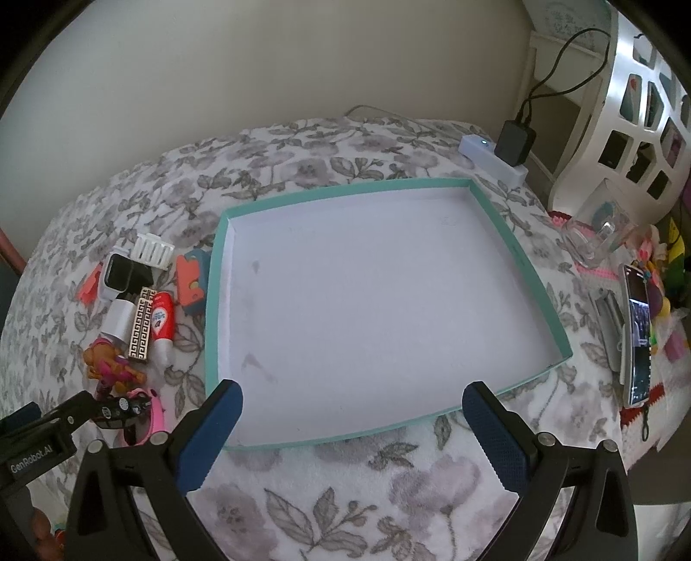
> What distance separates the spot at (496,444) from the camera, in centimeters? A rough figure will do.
7cm
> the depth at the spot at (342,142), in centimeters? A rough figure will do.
37cm
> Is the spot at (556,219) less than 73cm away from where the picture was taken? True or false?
True
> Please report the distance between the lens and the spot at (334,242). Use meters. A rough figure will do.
0.26m
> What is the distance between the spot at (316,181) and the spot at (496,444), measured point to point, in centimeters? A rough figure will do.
33cm
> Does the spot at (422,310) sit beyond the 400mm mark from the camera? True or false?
False
